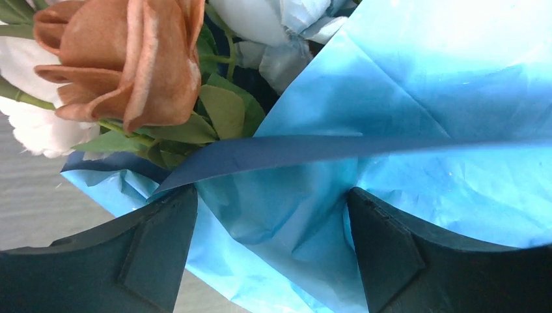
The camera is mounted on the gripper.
Q1. Is the camera more than 10 centimeters away from the point at 226,272? Reply YES or NO.
A1. YES

Q2. How far from the point at 355,222 is the point at 226,272?
A2. ~6.7 centimeters

Q3. distance the point at 81,238 and the point at 333,234
A3. ~9.8 centimeters

Q4. Which of the point at 81,238 and the point at 550,223 is at the front, depth-wise?
A4. the point at 81,238

Q5. i need the depth for the point at 355,222
A5. ~13.1 centimeters

Q6. Distance of the point at 333,234 from the lens?
A6. ~13.0 centimeters

Q7. Using depth, how far is the point at 550,223 from the point at 357,178?
A7. ~8.2 centimeters

